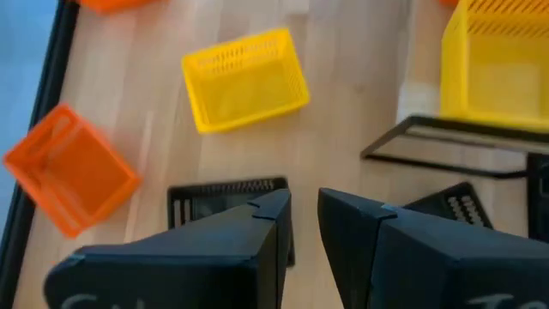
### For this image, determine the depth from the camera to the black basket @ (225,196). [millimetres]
Approximately 378 millimetres

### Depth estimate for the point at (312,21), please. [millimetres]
Approximately 442 millimetres

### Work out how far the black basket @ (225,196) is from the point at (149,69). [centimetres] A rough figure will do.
Approximately 24 centimetres

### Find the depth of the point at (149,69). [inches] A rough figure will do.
Approximately 17 inches

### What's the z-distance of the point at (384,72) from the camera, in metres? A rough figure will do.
Approximately 0.42 metres

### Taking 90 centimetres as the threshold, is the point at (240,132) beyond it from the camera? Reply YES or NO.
NO

